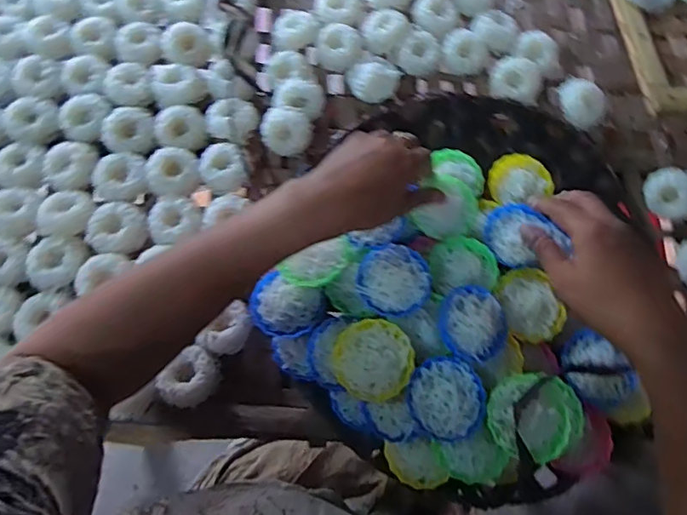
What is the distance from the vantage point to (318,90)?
21.67 inches

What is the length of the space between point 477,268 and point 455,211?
0.055m

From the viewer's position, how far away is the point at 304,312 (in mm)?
458

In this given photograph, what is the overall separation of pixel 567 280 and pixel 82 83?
53.0cm

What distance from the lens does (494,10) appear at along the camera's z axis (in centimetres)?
54.8

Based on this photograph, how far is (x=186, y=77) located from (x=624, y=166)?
48.4 centimetres

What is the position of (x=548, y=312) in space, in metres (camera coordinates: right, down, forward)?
(0.181, 0.047, 0.447)

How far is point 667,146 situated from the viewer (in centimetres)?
53.2

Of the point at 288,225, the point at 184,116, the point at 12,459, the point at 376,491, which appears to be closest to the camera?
the point at 12,459

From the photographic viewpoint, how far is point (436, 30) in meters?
0.558

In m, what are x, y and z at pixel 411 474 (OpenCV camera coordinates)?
(0.057, 0.170, 0.434)

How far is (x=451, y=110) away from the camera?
1.796ft

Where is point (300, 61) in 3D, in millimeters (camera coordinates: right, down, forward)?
(-46, -218, 559)

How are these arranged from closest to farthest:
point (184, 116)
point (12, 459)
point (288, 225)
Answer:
1. point (12, 459)
2. point (288, 225)
3. point (184, 116)

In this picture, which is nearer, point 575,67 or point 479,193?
point 479,193

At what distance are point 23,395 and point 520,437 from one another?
0.315 meters

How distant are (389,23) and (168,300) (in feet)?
1.222

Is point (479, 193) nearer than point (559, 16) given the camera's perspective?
Yes

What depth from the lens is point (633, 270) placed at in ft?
1.124

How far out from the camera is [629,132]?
0.540 m

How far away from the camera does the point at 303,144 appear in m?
0.543

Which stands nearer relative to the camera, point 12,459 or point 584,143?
point 12,459

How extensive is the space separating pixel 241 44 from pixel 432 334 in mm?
373
